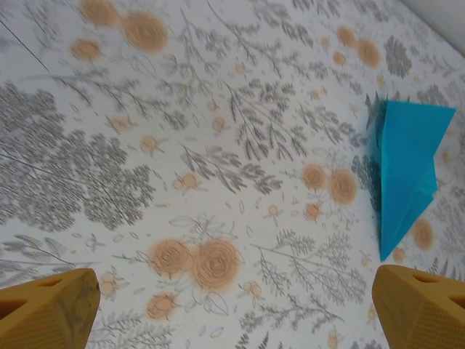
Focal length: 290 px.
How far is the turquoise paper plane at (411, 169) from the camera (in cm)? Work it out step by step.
Actual size ≈ 16.2 cm
Edges: (401, 239), (421, 104)
Size in the image = sqrt((421 - 401)^2 + (239 - 104)^2) = 136 px
Distance from the camera = focal length * actual size / size in the image = 290 * 16.2 / 136 = 34.5 cm
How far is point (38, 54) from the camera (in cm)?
22.3
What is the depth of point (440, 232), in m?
0.388
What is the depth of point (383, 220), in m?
0.329
